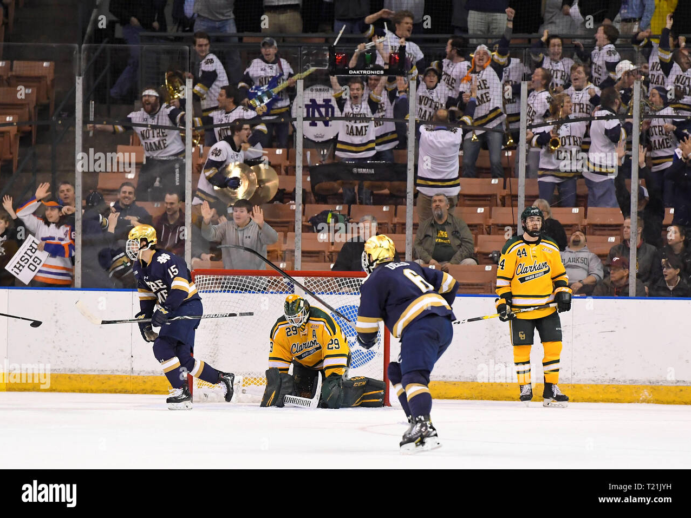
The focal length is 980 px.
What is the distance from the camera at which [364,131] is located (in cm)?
887

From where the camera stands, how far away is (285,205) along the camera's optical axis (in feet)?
28.7

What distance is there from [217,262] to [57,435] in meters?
3.51

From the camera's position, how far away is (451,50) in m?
9.28

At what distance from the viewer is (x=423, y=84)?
8968mm

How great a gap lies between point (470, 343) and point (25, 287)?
397cm

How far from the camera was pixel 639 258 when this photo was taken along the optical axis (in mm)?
8505

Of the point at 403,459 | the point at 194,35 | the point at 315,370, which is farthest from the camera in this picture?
the point at 194,35

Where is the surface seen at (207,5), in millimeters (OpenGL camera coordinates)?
(-1530, 2809, -10806)

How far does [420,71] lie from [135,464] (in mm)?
5856

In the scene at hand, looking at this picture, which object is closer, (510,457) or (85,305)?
(510,457)

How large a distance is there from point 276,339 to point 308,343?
26 centimetres

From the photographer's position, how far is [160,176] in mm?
8697

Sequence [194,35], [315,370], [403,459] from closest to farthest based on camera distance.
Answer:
[403,459]
[315,370]
[194,35]

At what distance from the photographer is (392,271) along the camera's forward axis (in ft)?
17.1

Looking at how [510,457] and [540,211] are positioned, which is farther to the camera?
[540,211]

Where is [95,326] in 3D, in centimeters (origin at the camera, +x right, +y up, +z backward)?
(-221, -60, -863)

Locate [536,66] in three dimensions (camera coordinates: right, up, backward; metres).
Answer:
(1.79, 1.80, -9.15)

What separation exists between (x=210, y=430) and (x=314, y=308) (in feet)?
7.04

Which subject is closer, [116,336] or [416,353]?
[416,353]

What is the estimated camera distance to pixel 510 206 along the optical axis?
880 centimetres

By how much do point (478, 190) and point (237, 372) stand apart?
8.91 feet

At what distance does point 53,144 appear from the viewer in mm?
8628
